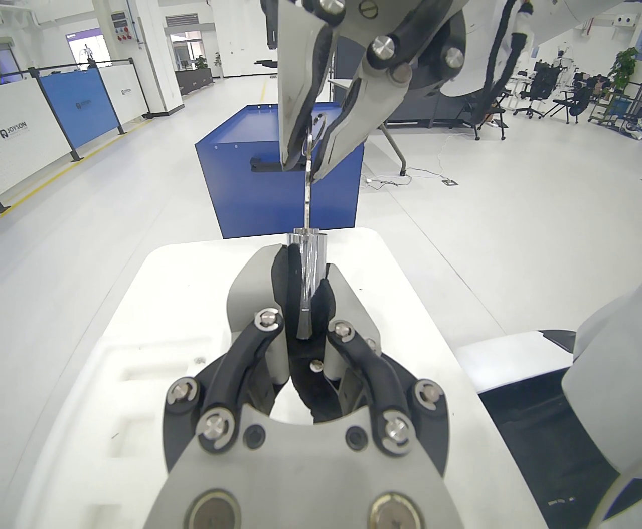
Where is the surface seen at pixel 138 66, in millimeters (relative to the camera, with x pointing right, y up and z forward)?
(-3308, 3967, 4333)

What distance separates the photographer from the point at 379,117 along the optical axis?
10.2 centimetres

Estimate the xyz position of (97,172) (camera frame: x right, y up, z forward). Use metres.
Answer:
(-2.585, 1.196, 2.795)

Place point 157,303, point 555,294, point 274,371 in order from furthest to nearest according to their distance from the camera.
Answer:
point 555,294
point 157,303
point 274,371

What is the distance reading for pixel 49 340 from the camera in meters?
1.091

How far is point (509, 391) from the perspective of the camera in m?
0.583

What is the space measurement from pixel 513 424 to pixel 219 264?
2.773 feet

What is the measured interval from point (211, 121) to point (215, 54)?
270.2cm

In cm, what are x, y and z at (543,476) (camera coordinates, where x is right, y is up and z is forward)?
(53.9, -47.2, 47.3)

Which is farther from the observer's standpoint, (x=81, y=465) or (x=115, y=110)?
(x=115, y=110)

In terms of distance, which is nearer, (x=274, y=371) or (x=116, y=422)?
(x=274, y=371)

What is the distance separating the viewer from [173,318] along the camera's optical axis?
444 mm

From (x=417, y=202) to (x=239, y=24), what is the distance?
21.256 feet

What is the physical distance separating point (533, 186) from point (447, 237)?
1.534 meters

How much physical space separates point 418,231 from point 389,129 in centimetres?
286.8

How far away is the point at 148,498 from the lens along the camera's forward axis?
230 millimetres

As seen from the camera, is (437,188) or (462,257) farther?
(437,188)

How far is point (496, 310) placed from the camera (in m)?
1.175

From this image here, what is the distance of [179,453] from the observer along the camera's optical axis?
5.7 centimetres

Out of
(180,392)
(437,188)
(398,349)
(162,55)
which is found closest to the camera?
(180,392)

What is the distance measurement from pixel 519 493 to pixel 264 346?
0.378 m

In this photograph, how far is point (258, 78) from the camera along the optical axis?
599.8 cm

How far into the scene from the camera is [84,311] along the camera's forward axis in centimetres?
122.2
